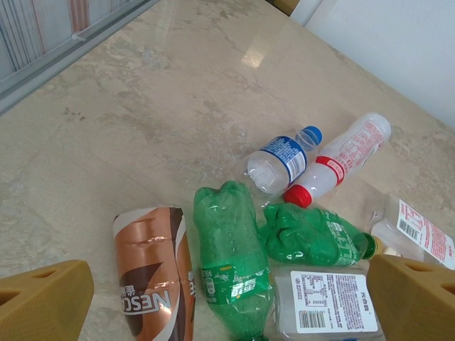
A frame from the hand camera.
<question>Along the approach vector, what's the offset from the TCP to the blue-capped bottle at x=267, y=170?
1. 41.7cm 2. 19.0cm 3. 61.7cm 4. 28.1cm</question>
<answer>2</answer>
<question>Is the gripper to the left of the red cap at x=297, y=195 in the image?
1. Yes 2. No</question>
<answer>1</answer>
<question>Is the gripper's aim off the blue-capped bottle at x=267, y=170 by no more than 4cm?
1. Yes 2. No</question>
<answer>2</answer>
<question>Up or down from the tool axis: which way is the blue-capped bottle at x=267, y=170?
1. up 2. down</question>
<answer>2</answer>
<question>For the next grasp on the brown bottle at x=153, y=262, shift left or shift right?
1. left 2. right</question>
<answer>1</answer>
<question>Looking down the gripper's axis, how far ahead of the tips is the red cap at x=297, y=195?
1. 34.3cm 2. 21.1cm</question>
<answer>2</answer>
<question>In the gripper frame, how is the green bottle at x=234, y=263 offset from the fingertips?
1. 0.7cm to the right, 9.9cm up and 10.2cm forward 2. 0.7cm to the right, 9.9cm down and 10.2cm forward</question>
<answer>2</answer>
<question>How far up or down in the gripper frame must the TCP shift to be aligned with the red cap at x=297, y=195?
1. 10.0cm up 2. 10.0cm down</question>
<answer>2</answer>
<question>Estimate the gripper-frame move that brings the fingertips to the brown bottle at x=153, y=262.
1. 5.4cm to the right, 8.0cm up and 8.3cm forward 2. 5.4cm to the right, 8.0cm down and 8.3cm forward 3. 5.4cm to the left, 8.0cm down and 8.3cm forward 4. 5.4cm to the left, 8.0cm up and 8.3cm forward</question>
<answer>3</answer>
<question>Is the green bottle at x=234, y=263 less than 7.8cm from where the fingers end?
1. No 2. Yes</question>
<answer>1</answer>
